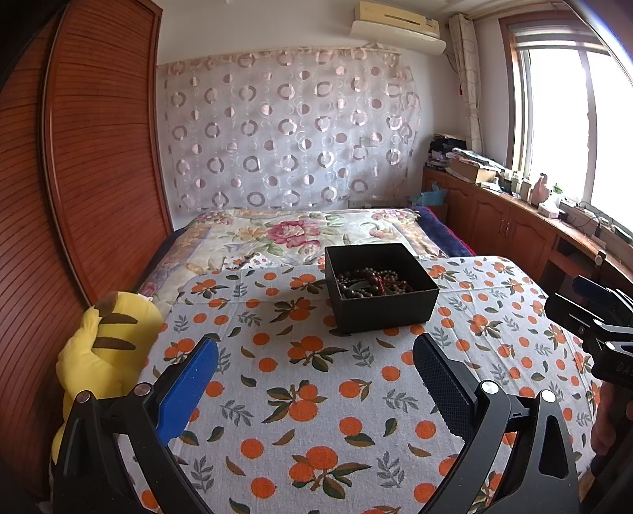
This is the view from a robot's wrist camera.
In the actual world, the spot at pixel <371, 188> is how far from the spot at pixel <363, 454>? Tell me briefly.
It comes to 7.3 feet.
Range to the spot at pixel <232, 84>? Tell me briefly.
Maybe 4.9 feet.
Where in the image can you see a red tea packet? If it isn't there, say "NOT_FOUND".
NOT_FOUND
Which has the larger distance to the camera, the spot at pixel <225, 164> or the orange-print cloth at pixel <317, 395>? Tell me briefly. If it isn't there, say "NOT_FOUND".
The spot at pixel <225, 164> is more distant.
